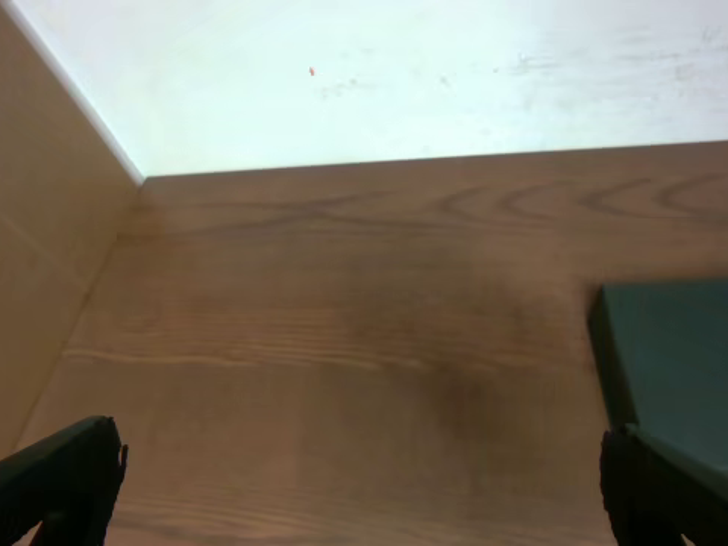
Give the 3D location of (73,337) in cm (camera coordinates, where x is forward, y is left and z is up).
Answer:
(69.0, 41.1, -9.1)

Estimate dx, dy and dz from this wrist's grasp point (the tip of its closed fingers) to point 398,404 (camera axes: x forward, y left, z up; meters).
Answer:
(0.454, -0.039, -0.112)

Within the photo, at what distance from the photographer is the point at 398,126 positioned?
721mm

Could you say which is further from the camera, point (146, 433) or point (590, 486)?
point (146, 433)

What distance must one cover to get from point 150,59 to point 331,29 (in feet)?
0.851

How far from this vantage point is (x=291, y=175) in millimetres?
801

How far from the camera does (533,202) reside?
2.222ft

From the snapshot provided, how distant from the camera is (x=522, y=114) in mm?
682

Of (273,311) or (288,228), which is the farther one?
(288,228)

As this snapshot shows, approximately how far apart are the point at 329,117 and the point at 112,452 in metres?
0.680

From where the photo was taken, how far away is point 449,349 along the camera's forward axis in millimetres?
576

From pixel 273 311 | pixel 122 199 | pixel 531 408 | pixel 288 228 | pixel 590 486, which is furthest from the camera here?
pixel 122 199

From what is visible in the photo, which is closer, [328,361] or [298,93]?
[328,361]

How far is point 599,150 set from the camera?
0.710 m

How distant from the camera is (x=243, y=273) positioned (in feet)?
2.291

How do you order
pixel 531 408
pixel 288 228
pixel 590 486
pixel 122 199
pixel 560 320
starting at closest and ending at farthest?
pixel 590 486 → pixel 531 408 → pixel 560 320 → pixel 288 228 → pixel 122 199

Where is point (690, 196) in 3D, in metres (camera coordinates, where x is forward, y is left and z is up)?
(0.637, -0.425, 0.100)

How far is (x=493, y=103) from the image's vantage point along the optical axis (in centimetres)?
67.3

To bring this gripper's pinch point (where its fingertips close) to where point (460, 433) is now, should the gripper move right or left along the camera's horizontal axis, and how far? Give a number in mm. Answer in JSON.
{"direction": "right", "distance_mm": 103}

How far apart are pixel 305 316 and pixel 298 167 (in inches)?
11.26

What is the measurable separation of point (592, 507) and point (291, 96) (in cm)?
61.3

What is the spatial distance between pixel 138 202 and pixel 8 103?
248 millimetres

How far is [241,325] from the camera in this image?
64.9 centimetres

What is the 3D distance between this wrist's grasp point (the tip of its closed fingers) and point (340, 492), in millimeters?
456

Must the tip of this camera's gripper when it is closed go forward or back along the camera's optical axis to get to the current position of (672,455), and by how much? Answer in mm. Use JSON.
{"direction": "back", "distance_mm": 17}

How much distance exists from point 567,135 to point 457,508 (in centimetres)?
52.3

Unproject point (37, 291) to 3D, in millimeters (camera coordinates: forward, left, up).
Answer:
(643, 432, -25)
